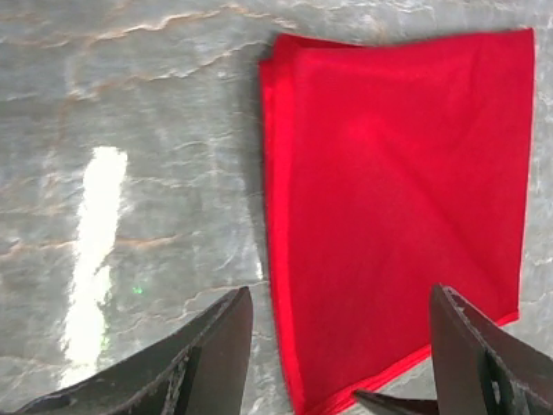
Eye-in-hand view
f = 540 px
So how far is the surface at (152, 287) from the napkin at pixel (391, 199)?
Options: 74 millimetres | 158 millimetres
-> 158 millimetres
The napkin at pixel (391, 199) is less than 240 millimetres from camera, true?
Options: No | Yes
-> No
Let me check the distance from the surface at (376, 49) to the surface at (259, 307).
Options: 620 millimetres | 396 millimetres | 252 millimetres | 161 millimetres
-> 161 millimetres
